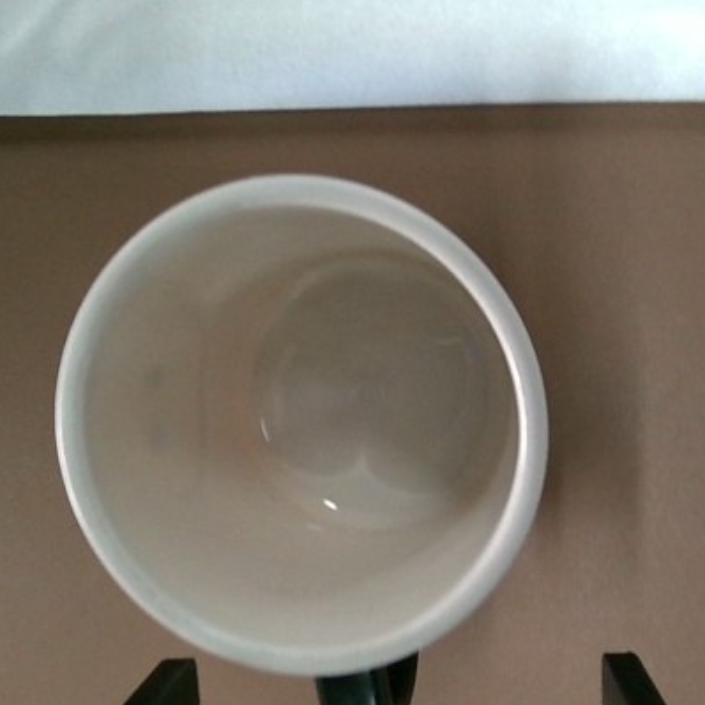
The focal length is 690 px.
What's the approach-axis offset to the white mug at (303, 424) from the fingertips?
About 5.8 centimeters.
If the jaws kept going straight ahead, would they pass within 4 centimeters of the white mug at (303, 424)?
No.
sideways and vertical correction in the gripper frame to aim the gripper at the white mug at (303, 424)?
Left by 3.4 centimeters / up by 5.1 centimeters.
